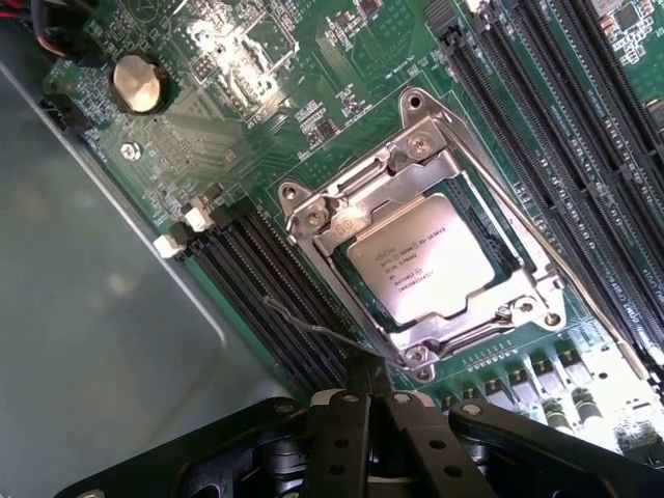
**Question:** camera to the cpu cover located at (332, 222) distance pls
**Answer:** 150 millimetres

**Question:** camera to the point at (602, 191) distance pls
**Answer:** 129 millimetres

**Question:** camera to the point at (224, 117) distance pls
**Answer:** 152 millimetres

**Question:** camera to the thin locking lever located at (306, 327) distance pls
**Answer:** 175 millimetres

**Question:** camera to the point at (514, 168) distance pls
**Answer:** 133 millimetres

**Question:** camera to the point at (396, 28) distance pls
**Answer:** 128 millimetres

